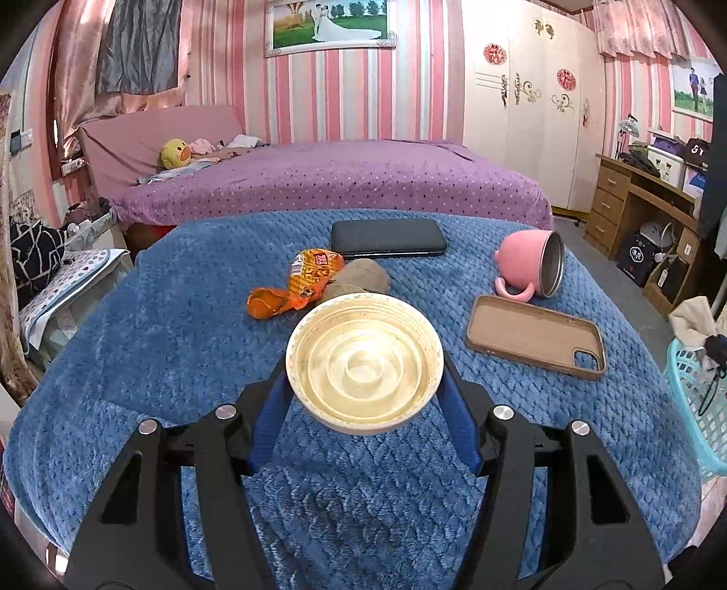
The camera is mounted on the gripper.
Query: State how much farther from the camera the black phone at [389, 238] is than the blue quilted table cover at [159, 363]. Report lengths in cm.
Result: 16.6
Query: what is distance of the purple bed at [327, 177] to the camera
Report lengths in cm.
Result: 96.3
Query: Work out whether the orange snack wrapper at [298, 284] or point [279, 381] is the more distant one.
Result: orange snack wrapper at [298, 284]
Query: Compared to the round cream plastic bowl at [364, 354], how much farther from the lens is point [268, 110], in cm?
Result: 231.8
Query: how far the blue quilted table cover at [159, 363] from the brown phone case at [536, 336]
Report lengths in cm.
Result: 35.9
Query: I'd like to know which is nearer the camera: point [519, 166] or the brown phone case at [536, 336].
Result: brown phone case at [536, 336]
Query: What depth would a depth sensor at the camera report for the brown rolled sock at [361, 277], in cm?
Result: 26.5
